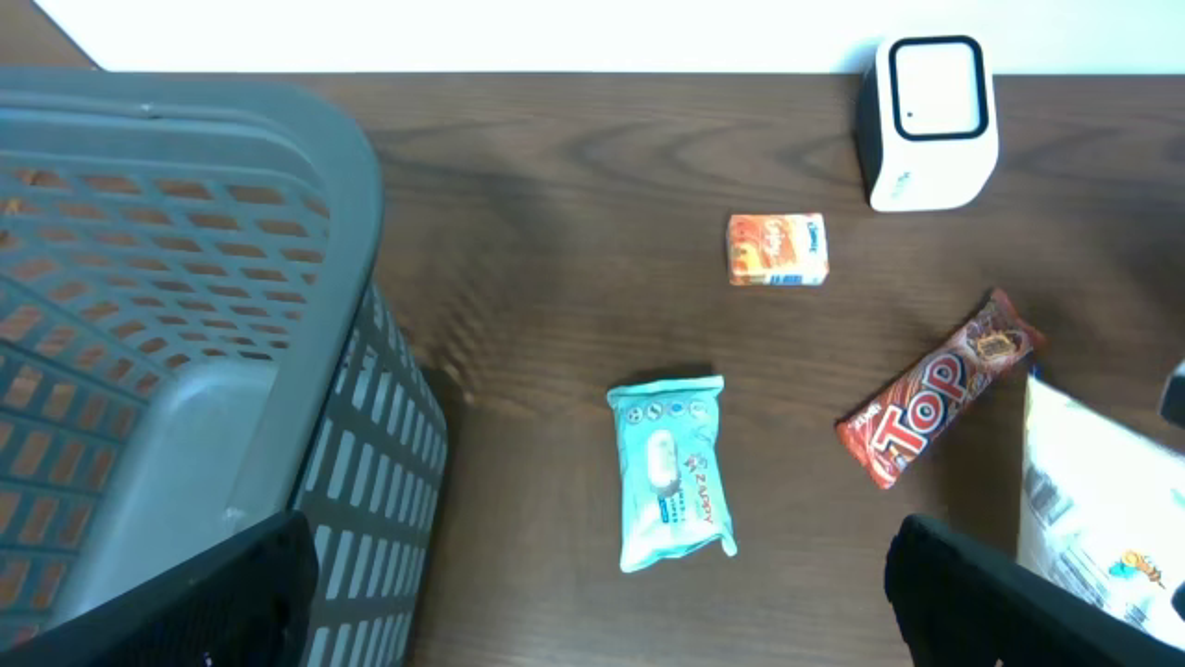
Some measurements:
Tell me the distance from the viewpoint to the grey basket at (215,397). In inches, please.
18.1 inches
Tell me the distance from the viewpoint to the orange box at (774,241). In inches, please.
18.8 inches
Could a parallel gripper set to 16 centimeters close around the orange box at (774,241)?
Yes
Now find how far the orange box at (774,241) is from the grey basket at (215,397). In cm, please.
45.2 centimeters
